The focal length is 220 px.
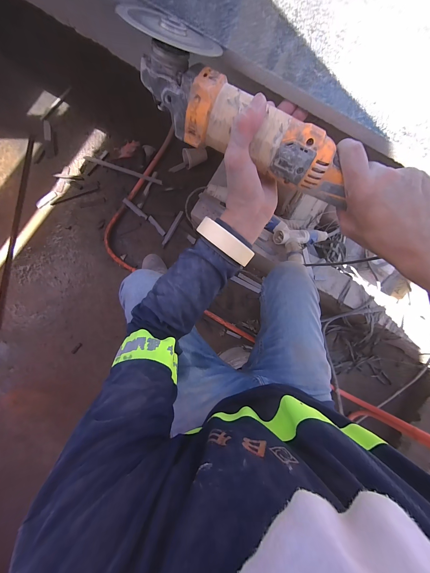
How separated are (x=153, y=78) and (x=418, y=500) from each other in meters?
0.451

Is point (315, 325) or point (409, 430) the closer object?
point (315, 325)

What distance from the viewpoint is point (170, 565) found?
131 mm

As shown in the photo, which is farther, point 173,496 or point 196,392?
point 196,392

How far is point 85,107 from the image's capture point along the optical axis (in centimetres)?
102.0

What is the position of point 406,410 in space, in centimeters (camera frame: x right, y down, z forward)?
(79.5, 51.6, 92.7)

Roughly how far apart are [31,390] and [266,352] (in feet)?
3.385

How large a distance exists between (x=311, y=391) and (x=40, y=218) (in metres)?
1.213

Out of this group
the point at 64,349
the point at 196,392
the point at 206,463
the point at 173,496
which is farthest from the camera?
the point at 64,349

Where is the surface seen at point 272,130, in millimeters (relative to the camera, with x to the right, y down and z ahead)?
(63, -172, 245)

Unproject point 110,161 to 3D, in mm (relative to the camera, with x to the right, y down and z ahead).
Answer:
(-476, -566, 1010)

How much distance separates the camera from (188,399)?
1.412 feet

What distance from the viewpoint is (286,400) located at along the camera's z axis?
305 mm

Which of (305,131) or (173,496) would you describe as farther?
(305,131)

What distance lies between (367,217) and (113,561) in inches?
14.22

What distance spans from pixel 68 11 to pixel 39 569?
2.278ft

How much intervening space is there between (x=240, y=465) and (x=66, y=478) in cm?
13.8

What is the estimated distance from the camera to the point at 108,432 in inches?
7.90

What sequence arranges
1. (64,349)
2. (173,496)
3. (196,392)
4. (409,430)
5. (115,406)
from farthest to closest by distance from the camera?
(64,349)
(409,430)
(196,392)
(115,406)
(173,496)

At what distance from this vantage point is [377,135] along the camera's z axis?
9.87 inches

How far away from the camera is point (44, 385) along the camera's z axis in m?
0.951

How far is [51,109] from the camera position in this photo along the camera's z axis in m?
1.042

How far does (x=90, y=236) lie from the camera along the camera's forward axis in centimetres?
96.9
